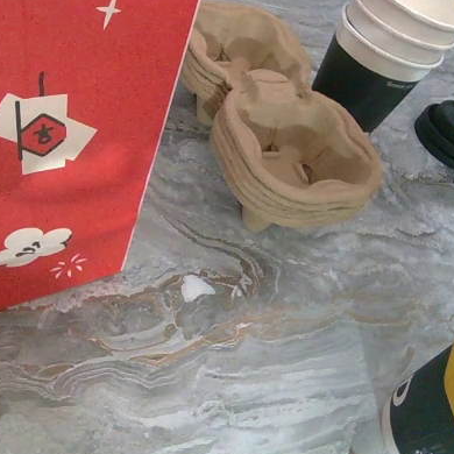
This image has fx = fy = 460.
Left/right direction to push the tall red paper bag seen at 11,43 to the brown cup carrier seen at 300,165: right.
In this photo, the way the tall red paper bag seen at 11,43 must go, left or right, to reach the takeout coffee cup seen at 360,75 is right.
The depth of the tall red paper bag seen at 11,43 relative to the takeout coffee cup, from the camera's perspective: closer.
